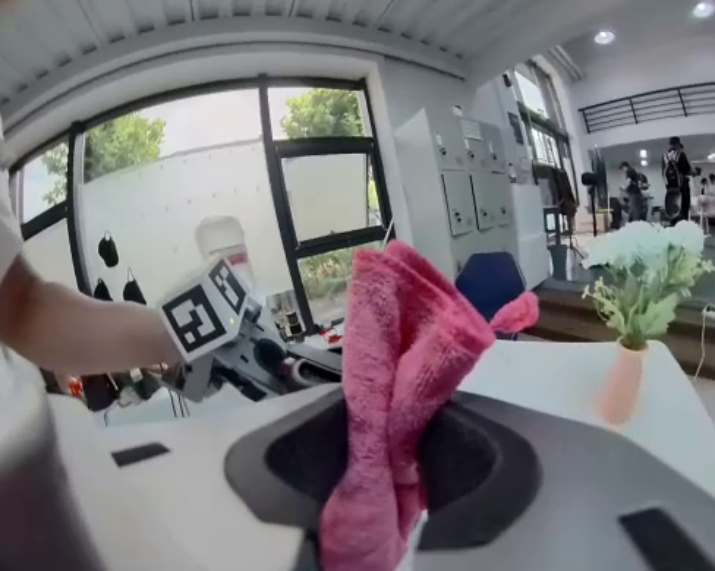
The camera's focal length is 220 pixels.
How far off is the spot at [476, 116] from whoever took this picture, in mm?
It's roughly 1905 mm from the lens.
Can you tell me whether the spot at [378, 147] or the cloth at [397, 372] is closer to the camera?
The cloth at [397, 372].
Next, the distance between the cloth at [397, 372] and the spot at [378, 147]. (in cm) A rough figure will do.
I'd say 215 cm.
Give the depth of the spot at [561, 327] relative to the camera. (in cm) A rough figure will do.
Close to 139 cm.
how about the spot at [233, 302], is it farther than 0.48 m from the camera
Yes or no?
No
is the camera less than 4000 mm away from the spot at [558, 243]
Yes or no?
Yes
